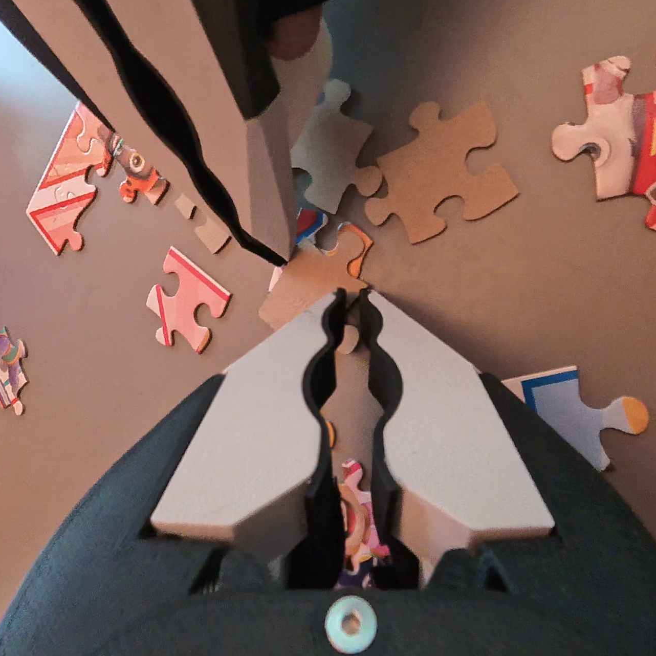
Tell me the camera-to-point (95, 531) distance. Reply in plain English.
The depth is 6 cm.
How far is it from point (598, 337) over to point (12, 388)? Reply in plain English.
Somewhere around 31 cm.
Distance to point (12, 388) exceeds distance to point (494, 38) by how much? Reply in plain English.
by 13 cm
